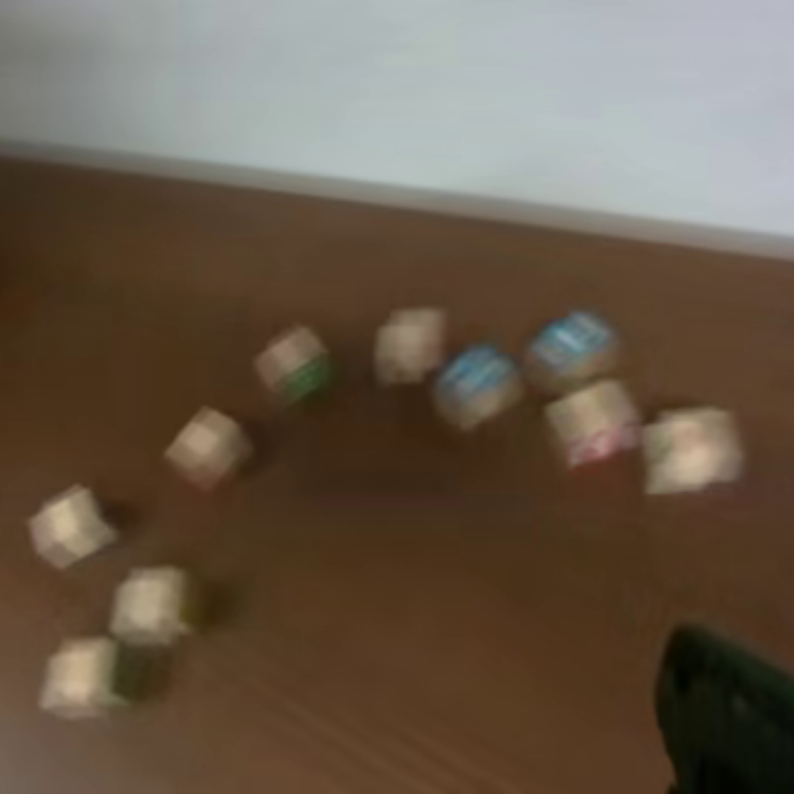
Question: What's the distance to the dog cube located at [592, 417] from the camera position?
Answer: roughly 16.1 inches

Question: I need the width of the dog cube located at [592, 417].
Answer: roughly 2.0 inches

